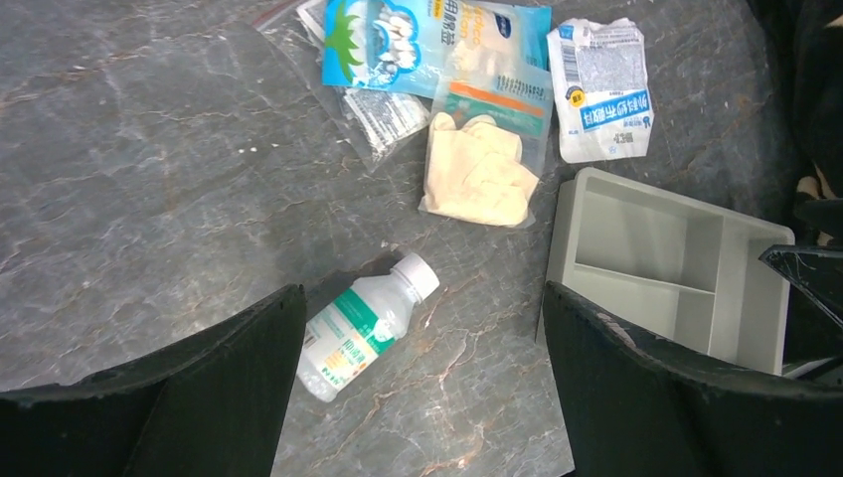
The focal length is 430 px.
| tool tip to the grey divided tray at (654, 252) | 11.7 in. |
| depth of the white bottle at (355, 328) | 9.7 in. |
| lateral correction for the white bottle at (355, 328) | Left. |
